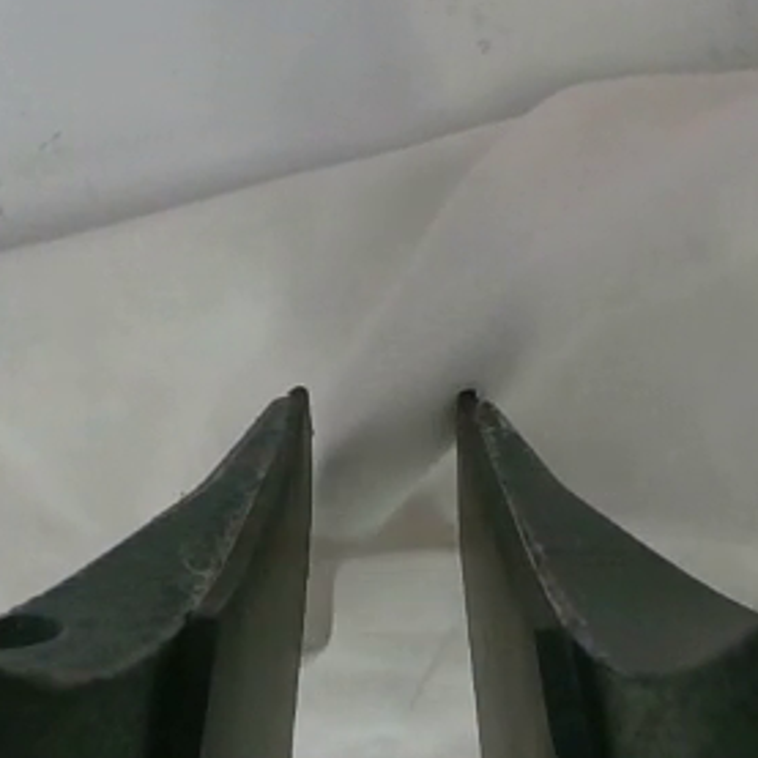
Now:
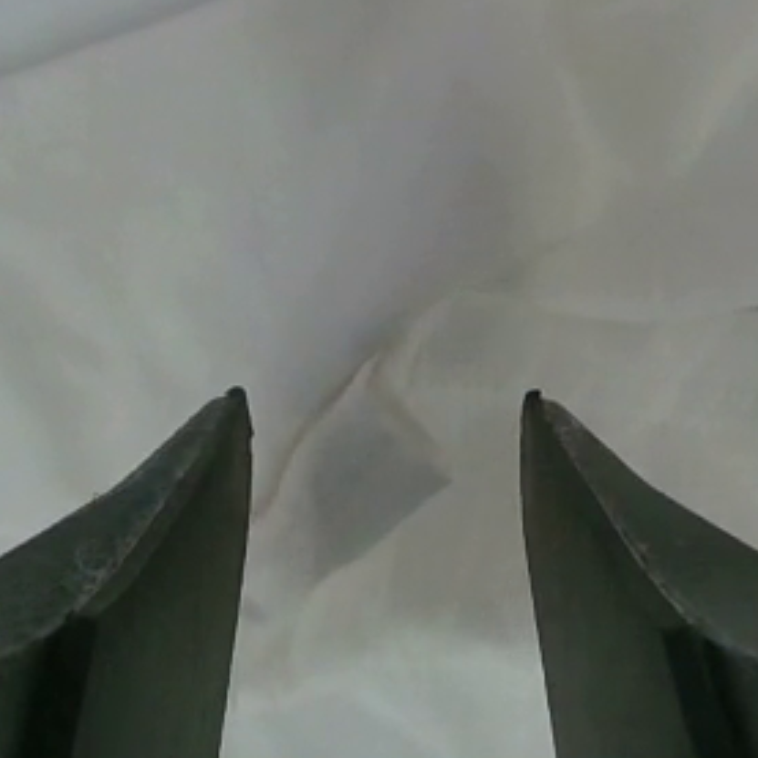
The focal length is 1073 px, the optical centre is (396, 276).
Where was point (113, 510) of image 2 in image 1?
on the gripper
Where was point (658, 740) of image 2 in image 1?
on the gripper
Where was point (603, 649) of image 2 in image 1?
on the gripper
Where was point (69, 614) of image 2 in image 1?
on the gripper
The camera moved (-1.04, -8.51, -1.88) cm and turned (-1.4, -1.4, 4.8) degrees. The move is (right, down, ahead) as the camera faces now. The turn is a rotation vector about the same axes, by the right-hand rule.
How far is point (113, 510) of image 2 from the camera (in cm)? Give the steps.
In image 1: it moves with the camera, so can't triangulate
Estimated depth ≈ 10.3 cm
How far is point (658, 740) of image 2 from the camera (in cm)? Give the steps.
In image 1: it moves with the camera, so can't triangulate
Estimated depth ≈ 7.0 cm
